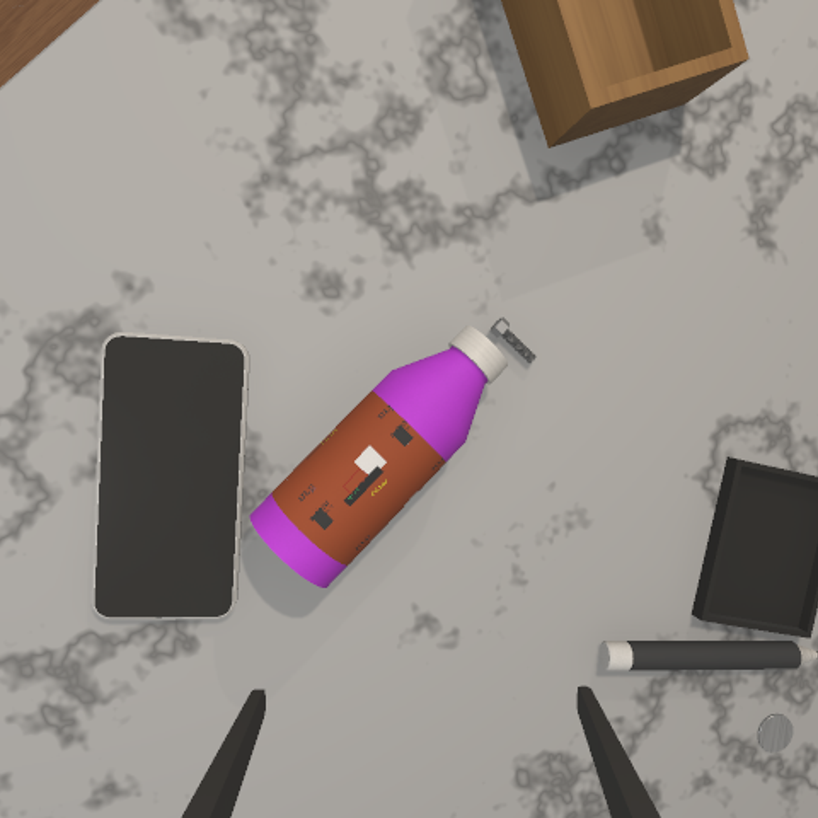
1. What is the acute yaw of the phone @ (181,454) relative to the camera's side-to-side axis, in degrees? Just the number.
86
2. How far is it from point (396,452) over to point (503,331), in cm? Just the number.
10
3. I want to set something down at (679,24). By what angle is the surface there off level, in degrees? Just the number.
90
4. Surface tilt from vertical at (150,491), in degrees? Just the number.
90
